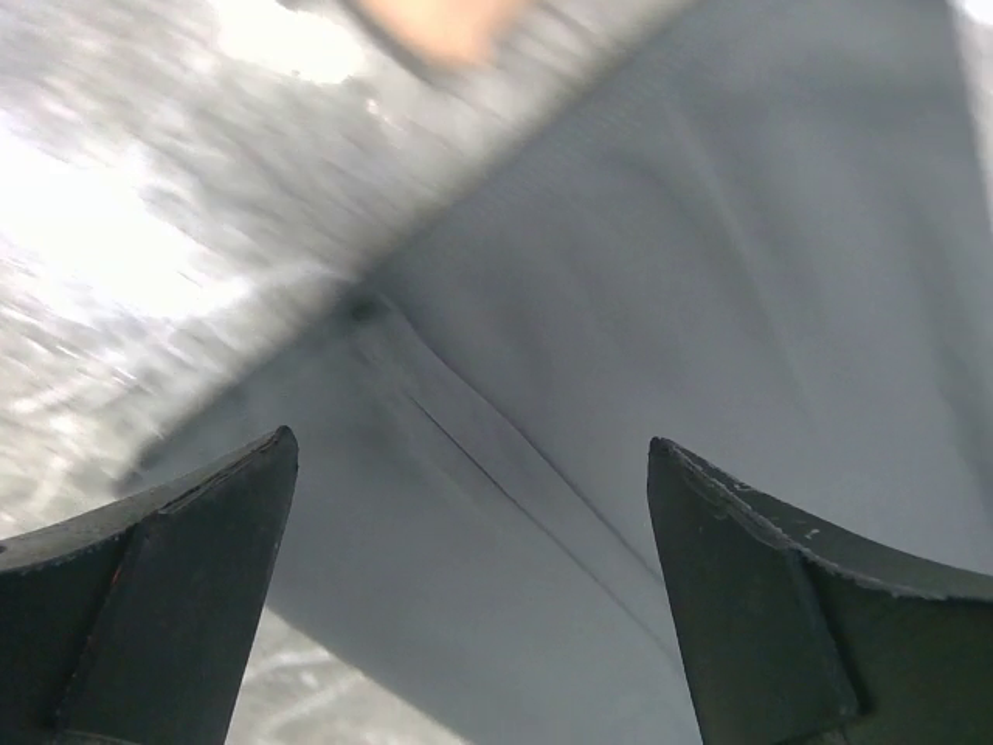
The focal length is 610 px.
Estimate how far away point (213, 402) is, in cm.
19.5
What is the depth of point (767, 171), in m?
0.217
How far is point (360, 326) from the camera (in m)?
0.198
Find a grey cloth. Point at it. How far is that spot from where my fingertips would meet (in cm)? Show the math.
Where the fingertips would meet: at (470, 448), depth ≈ 14.9 cm
Grey cloth: at (733, 263), depth ≈ 22.8 cm
Ahead = object depth - fingertip depth = 22.8 - 14.9 = 7.9 cm
Right of the fingertips ≈ 9.6 cm
Down from the fingertips ≈ -6.0 cm
Straight-line distance = sqrt(ahead^2 + right^2 + down^2) = sqrt(7.9^2 + 9.6^2 + (-6.0)^2) = 13.8 cm
